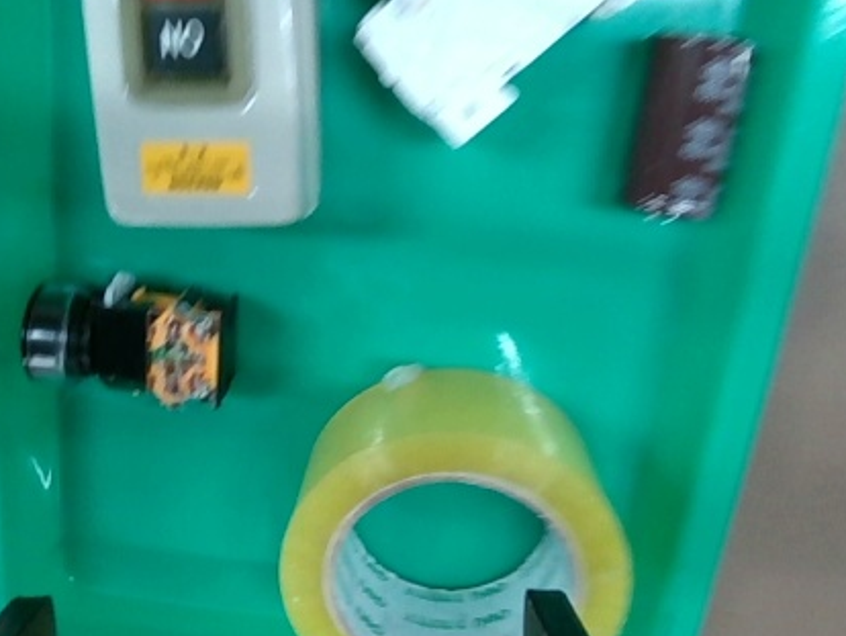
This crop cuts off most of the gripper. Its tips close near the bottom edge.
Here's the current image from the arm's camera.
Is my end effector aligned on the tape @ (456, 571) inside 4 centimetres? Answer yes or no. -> no
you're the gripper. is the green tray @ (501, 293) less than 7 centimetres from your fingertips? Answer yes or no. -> no
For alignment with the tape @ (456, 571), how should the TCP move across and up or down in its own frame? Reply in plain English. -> To center the tape @ (456, 571) on the tool axis, the gripper moves 54 millimetres right and 53 millimetres down.
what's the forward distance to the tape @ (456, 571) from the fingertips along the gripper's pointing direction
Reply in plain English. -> Ignoring sideways offset, the tape @ (456, 571) is ahead of the fingertips along the tool axis by 142 millimetres.
